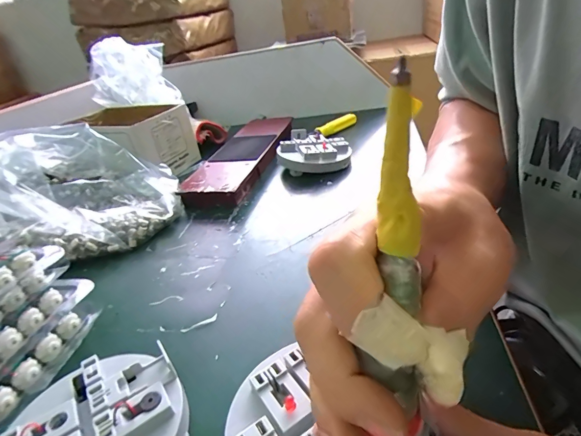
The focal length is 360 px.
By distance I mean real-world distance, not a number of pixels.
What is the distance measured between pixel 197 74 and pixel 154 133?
28.1cm

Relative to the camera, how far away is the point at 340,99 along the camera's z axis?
0.69 metres

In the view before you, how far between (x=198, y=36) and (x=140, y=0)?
290 millimetres

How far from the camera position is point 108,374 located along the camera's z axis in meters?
0.23

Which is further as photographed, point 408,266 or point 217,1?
point 217,1

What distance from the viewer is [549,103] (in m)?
0.21

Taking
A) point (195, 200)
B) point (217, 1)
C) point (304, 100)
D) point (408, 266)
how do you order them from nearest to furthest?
point (408, 266)
point (195, 200)
point (304, 100)
point (217, 1)

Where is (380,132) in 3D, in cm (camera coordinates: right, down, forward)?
(17.5, -16.7, 70.5)

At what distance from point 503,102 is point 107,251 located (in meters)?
0.38

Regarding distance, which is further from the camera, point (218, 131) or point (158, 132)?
point (218, 131)

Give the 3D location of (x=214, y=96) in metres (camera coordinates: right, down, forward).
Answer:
(-0.169, -0.270, 0.804)

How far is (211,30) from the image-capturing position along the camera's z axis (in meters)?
1.68

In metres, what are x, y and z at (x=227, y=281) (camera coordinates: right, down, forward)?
(-0.055, 0.056, 0.319)

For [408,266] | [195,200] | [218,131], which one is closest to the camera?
[408,266]

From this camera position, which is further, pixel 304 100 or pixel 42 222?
pixel 304 100

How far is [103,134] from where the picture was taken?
480 mm

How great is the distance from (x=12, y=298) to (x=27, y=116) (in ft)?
1.47

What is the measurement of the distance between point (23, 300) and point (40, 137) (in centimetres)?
26.2

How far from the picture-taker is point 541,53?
200 mm

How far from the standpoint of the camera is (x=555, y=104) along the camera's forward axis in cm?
20.4

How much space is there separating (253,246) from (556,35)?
0.898 feet

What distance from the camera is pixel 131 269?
0.37 metres

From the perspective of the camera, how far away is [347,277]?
0.389 feet
